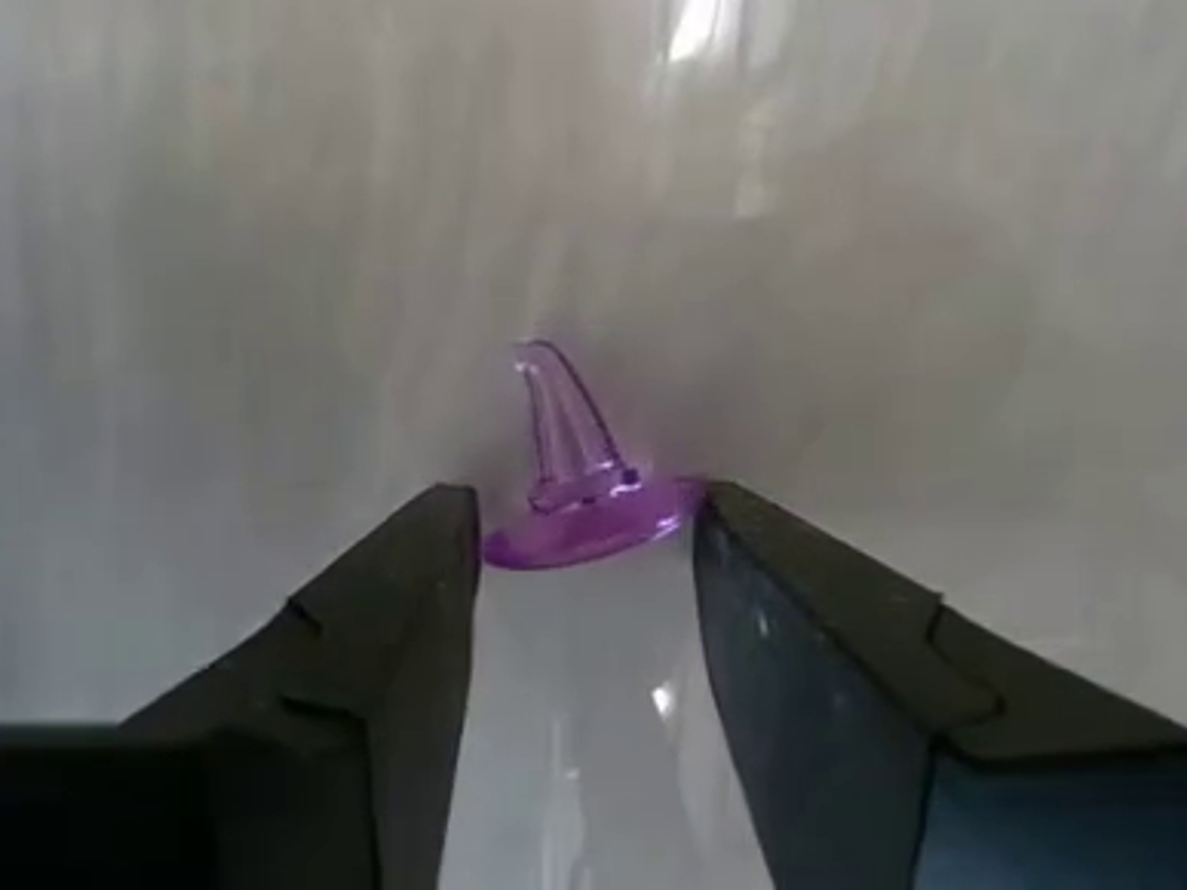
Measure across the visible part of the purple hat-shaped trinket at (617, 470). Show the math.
Actual span ≈ 1.8 cm
Opposite edges: (538, 457), (701, 485)
Span in pixels = √((701 − 538)² + (485 − 457)²) = 165 px
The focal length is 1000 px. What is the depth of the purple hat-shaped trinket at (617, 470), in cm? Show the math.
Depth = focal length × actual span ÷ span in pixels = 1000 × 1.8 ÷ 165 = 10.9 cm
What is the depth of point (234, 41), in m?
0.09
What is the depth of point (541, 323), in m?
0.10
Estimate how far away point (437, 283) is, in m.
0.10
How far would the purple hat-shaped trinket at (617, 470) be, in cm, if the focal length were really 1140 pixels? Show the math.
Depth = focal length × actual span ÷ span in pixels = 1140 × 1.8 ÷ 165 = 12.4 cm
